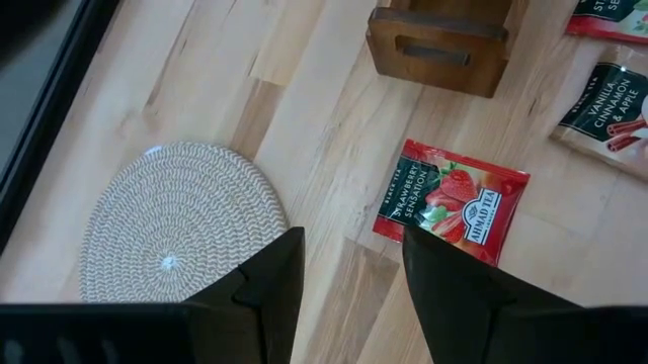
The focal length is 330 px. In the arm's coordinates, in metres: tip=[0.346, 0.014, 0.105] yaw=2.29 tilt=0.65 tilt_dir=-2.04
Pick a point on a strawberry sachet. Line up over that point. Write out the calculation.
Strawberry sachet: at (451, 200)
Where the gripper would land: (389, 254)
Offset right in the picture: about 0.040 m
Offset up in the picture: about 0.032 m
Picture right, in the arm's axes = (cos(yaw), sin(yaw)) = (cos(2.29), sin(2.29)) = (-0.659, 0.752)
Picture up, in the arm's axes = (-sin(yaw), cos(yaw)) = (-0.752, -0.659)
Move = offset right * picture right + offset up * picture up = 0.040 * (-0.659, 0.752) + 0.032 * (-0.752, -0.659) = (-0.050, 0.009) m
New position = tip + move = (0.346, 0.014) + (-0.050, 0.009) = (0.296, 0.023) m
Distance to move = sqrt((-0.050)^2 + 0.009^2) = 0.051 m
Lined up before moving (within 0.02 m)? 0.051 >= 0.02, so no
